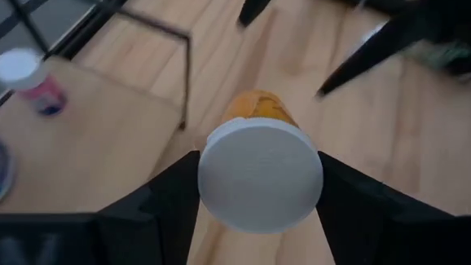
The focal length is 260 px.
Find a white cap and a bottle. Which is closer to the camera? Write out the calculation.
White cap: at (261, 172), depth ≈ 9.3 cm
Bottle: at (19, 72), depth ≈ 24.9 cm
Depths: 9.3 < 24.9
Answer: white cap
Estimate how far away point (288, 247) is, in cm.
33.7
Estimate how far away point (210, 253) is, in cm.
31.9
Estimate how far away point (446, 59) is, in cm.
51.2
